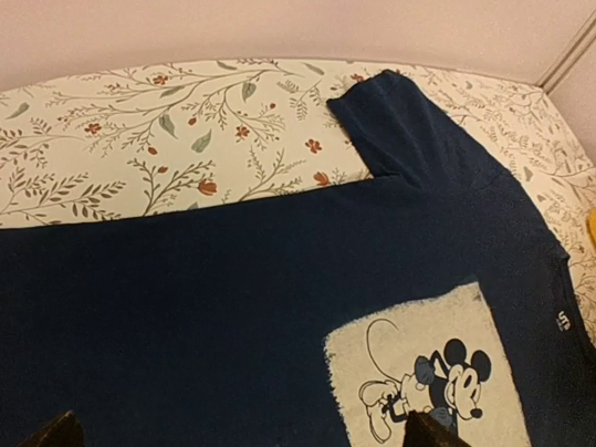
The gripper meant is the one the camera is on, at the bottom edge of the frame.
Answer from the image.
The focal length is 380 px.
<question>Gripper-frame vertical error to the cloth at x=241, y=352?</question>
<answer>Down: 91 millimeters.</answer>
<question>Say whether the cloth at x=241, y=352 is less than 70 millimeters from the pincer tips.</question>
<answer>Nope.</answer>
